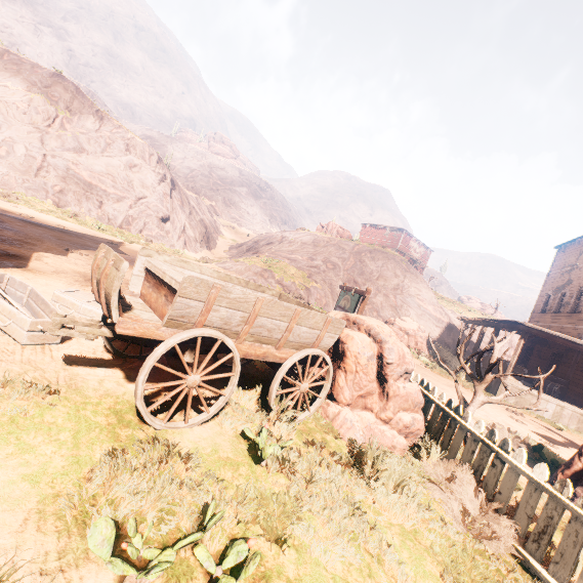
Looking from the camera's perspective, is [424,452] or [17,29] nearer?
[424,452]

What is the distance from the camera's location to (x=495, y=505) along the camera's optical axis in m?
3.83

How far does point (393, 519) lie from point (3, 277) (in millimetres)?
6496

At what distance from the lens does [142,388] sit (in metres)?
3.15

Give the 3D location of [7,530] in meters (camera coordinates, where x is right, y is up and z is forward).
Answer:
(-1.67, -1.40, 1.91)

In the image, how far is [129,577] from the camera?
1767 millimetres

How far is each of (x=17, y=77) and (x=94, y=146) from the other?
10711 millimetres

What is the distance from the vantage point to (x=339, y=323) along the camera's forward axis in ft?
16.4

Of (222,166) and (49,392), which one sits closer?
(49,392)

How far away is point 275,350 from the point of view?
443 centimetres

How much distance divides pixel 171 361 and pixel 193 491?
1.48 meters

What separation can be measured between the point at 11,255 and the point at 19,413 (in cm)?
700

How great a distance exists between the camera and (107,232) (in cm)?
2412

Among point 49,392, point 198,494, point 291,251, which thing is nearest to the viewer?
point 198,494

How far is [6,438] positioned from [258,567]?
2.14 metres

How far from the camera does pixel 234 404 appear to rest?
14.8ft

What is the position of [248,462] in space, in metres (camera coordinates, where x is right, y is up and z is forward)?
(-0.46, -1.77, 3.45)

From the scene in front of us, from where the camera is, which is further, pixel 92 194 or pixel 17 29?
pixel 17 29

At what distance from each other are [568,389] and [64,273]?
23.4 metres

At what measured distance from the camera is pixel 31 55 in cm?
6567

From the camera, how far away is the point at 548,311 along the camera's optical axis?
910 inches

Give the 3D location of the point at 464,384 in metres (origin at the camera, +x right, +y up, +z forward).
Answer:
(7.86, -4.21, 15.47)

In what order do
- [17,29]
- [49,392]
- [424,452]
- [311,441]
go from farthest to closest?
1. [17,29]
2. [424,452]
3. [311,441]
4. [49,392]
